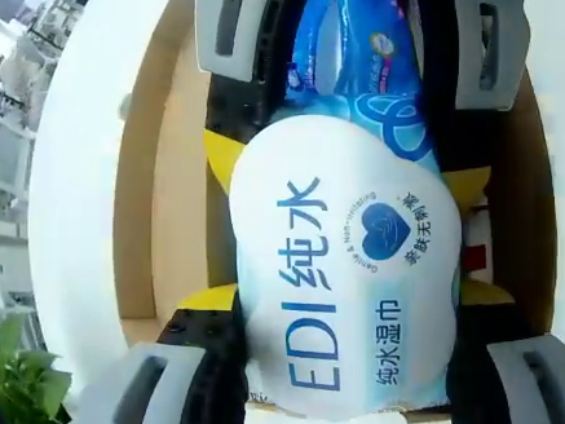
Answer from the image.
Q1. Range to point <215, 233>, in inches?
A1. 5

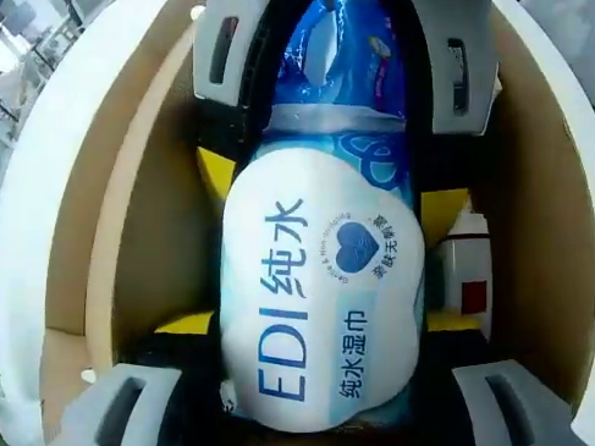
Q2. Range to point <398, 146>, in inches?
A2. 4

